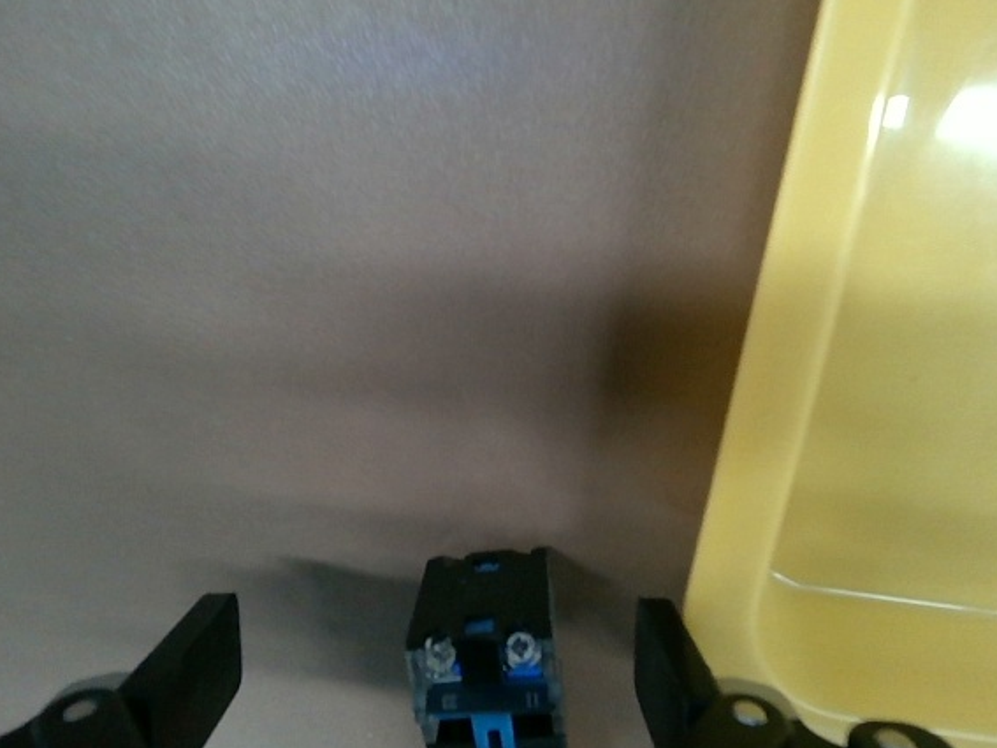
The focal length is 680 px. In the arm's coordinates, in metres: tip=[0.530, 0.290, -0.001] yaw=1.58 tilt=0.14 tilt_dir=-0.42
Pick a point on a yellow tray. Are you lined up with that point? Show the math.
Yellow tray: at (869, 572)
Where the gripper would land: (444, 613)
Error right in the picture ≈ 0.100 m
Error up in the picture ≈ 0.011 m
Picture right, in the arm's axes = (cos(yaw), sin(yaw)) = (cos(1.58), sin(1.58)) = (-0.009, 1.000)
Picture up, in the arm's axes = (-sin(yaw), cos(yaw)) = (-1.000, -0.009)
Move = error right × picture right + error up × picture up = 0.100 × (-0.009, 1.000) + 0.011 × (-1.000, -0.009) = (-0.012, 0.100) m
Goal = tip + move = (0.530, 0.290) + (-0.012, 0.100) = (0.518, 0.390) m
Length of the move = √((-0.012)² + 0.100²) = 0.101 m
Lined up (within 0.02 m)? 0.101 ≥ 0.02, so no
